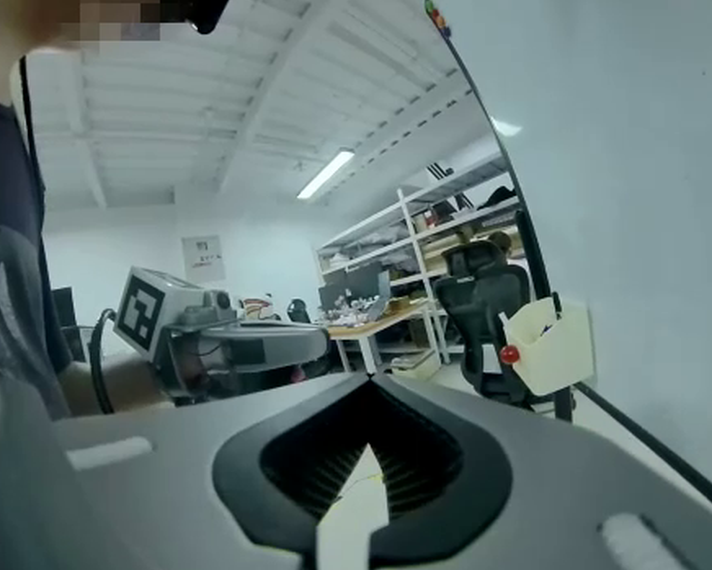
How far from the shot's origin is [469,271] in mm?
1062

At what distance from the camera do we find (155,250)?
2.507 metres

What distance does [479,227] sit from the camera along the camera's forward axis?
211.6 centimetres

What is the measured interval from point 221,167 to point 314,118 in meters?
1.337

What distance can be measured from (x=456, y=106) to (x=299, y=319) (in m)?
3.129

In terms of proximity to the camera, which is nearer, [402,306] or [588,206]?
[588,206]

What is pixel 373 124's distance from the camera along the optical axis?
100.09 inches

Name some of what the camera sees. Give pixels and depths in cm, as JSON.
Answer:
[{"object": "holder", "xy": [551, 347], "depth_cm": 27.9}]

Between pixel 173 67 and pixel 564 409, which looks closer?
pixel 564 409

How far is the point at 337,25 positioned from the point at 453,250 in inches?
68.79

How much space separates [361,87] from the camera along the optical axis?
188.6cm

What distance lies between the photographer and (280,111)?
1.994 m

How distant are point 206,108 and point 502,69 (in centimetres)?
242.4

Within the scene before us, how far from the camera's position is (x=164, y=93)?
4.414 feet

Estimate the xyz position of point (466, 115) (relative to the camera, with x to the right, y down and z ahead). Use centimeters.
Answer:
(124.7, -191.0, 225.3)

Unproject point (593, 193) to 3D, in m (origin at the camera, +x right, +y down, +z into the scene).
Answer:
(0.267, -0.096, 0.197)

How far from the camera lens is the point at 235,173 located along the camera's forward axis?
2778 millimetres

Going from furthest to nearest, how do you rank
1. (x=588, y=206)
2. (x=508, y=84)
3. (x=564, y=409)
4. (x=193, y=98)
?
1. (x=193, y=98)
2. (x=564, y=409)
3. (x=508, y=84)
4. (x=588, y=206)
